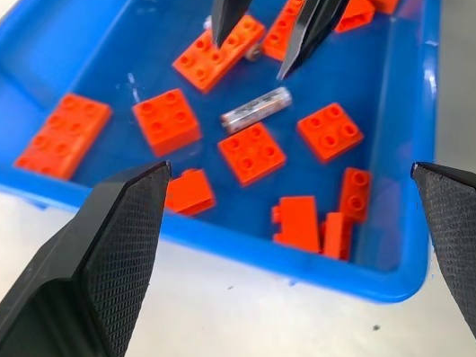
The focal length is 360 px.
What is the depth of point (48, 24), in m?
0.21
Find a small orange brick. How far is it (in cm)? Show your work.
Position in the image: (252, 154)
Edge pixels: (230, 166), (274, 140)
Apparent span = √((274 − 230)² + (166 − 140)²) = 51 px
Actual span ≈ 3.0 cm
Depth = focal length × actual span ÷ apparent span = 360 × 3.0 ÷ 51 = 21.2 cm
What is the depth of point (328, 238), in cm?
18.2
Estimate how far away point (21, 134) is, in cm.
20.3
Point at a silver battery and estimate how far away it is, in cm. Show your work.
Position in the image: (266, 104)
Edge pixels: (222, 126), (290, 93)
Apparent span = √((290 − 222)² + (126 − 93)²) = 76 px
Actual span ≈ 4.8 cm
Depth = focal length × actual span ÷ apparent span = 360 × 4.8 ÷ 76 = 22.7 cm
